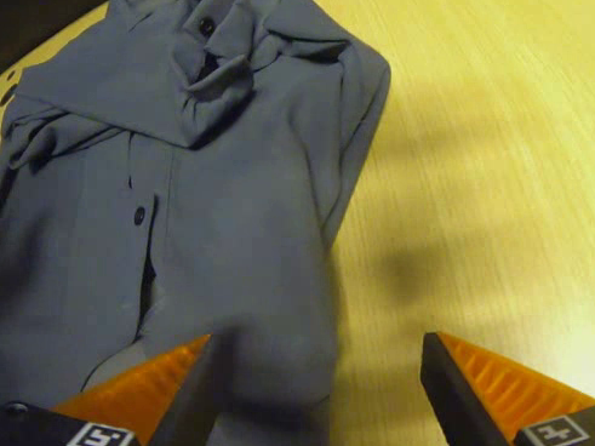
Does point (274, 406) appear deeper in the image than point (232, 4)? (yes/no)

No

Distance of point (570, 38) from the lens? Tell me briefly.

The scene depth at point (570, 38) is 19.3 cm.

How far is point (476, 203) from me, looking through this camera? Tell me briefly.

Point (476, 203) is at a depth of 19.1 cm.

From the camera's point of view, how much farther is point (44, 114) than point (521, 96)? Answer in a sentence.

Compared with point (521, 96), point (44, 114) is farther from the lens by 12.4 cm.

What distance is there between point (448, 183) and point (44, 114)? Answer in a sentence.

Point (44, 114) lies at a distance from point (448, 183) of about 37.7 cm.

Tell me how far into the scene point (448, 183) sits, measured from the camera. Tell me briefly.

Judging by eye, point (448, 183) is 20.1 cm from the camera.

